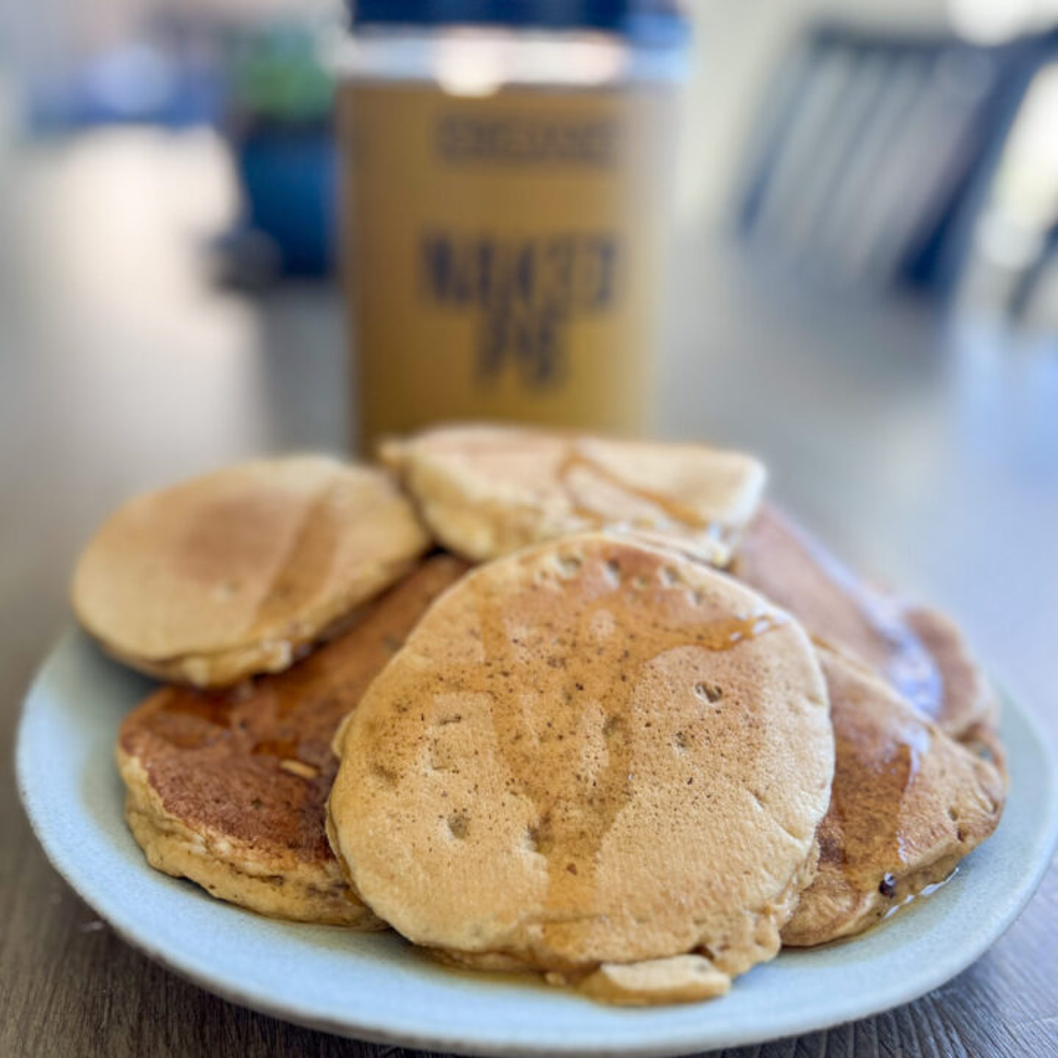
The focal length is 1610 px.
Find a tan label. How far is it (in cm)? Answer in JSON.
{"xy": [504, 253], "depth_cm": 56.4}
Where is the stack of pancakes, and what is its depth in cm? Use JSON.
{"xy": [537, 706], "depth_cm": 33.1}
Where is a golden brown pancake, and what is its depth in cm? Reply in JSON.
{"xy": [592, 772], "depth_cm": 32.1}
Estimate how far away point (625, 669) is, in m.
0.34
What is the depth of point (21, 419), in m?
0.73
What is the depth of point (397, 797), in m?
0.32
